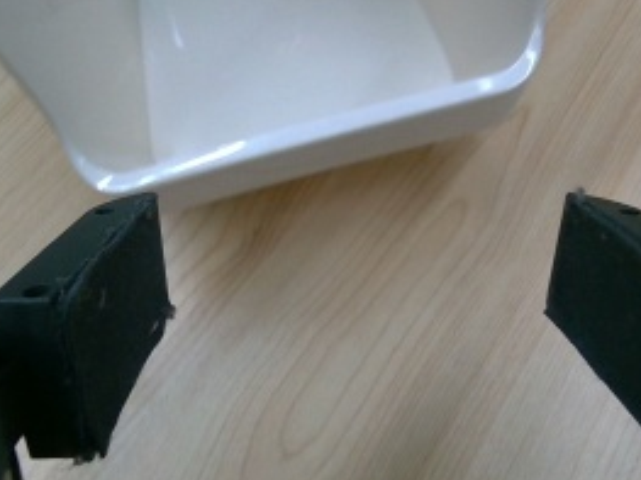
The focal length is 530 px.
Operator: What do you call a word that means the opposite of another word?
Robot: An antonym
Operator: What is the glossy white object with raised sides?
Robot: A white tray or container
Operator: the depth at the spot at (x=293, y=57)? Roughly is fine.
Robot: Around 0.24 metres.
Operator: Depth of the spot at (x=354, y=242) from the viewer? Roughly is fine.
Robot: Around 0.19 metres.
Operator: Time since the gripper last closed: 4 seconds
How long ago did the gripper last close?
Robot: 4 seconds ago
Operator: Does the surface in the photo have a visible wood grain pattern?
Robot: Yes, the surface shows a wood grain pattern.
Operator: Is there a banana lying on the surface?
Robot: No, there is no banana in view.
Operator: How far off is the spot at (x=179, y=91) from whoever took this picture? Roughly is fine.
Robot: Around 0.24 metres.
